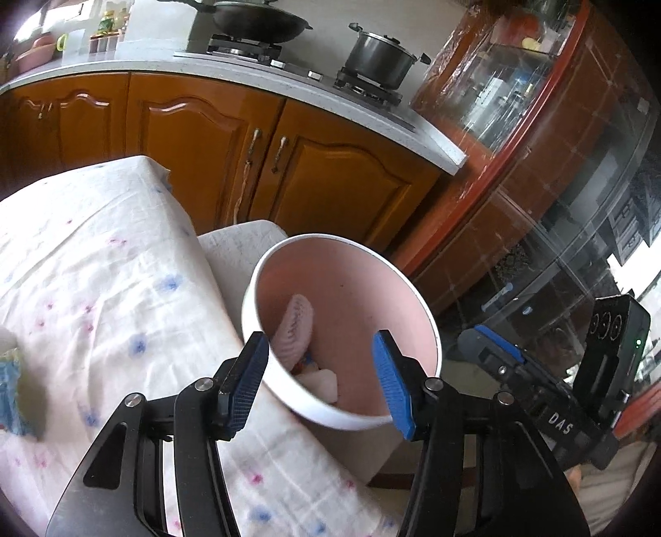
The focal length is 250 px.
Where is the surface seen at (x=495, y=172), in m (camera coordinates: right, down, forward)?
(0.427, -0.239, 0.471)

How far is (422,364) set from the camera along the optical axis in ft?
0.815

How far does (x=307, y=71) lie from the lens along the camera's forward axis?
0.588 m

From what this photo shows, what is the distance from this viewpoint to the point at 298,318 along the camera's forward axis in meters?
0.344

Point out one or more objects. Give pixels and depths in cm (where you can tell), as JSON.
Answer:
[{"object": "cloth-covered table", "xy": [103, 269], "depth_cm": 17.2}, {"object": "white foam net", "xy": [295, 331]}, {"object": "glass-fronted red cabinet", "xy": [557, 186]}, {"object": "blue-and-white wrapper", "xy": [10, 393]}, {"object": "white block", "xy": [324, 382]}]

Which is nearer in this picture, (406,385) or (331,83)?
(406,385)

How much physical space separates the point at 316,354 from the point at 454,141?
0.793 metres

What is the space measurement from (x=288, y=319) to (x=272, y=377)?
16.6 cm

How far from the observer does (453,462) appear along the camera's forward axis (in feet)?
0.145

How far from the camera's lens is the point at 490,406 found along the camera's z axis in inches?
2.54

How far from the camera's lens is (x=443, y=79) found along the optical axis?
29.05 inches

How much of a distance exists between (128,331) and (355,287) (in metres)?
0.269

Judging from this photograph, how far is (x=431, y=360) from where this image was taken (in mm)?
239

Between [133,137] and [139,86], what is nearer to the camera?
[139,86]

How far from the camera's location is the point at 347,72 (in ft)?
2.018

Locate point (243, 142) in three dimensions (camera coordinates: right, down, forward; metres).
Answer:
(-0.192, -0.331, 0.577)

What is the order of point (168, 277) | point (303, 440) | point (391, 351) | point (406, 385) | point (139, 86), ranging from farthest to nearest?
1. point (139, 86)
2. point (168, 277)
3. point (303, 440)
4. point (391, 351)
5. point (406, 385)

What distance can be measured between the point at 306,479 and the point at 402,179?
68.8cm
